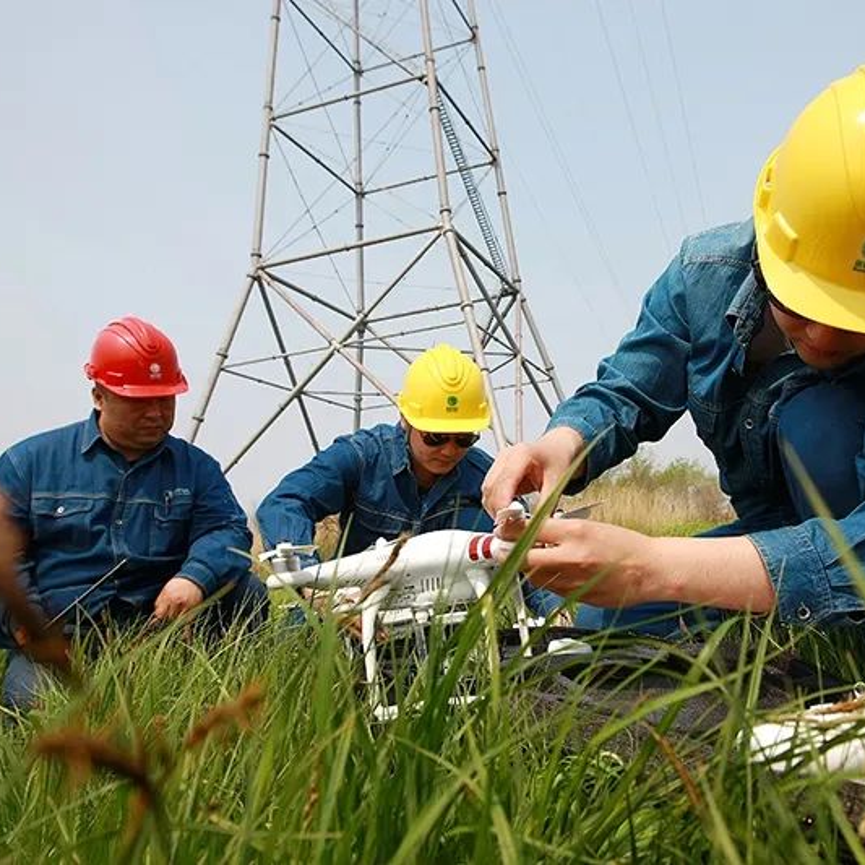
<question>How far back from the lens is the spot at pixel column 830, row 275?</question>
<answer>4.5 ft.</answer>
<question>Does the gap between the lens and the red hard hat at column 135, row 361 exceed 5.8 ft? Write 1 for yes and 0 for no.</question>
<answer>1</answer>
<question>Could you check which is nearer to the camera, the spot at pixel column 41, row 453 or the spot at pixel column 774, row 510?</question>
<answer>The spot at pixel column 774, row 510.</answer>
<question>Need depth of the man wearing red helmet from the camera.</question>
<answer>8.1 ft.</answer>
